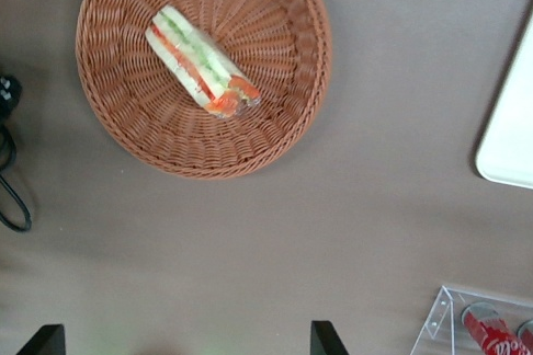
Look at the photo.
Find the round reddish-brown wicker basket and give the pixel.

(136, 127)

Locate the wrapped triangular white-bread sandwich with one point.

(202, 61)

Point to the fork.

I don't see a fork.

